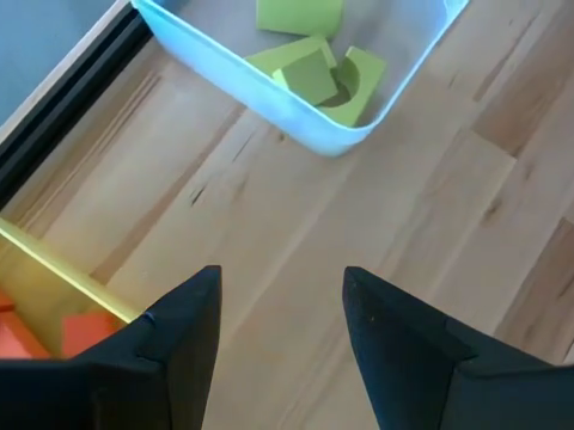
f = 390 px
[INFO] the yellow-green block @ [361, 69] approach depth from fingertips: 7in
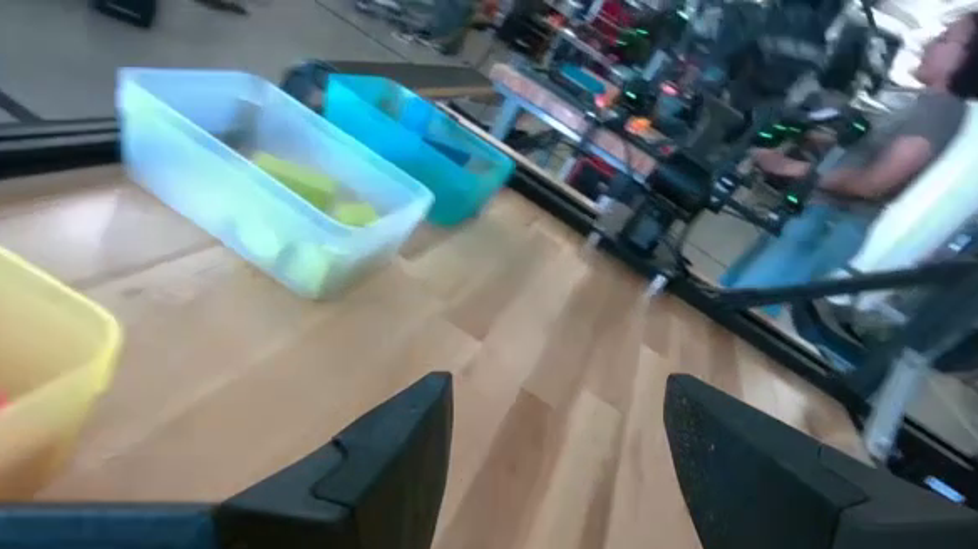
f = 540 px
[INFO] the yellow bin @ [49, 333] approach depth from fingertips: 4in
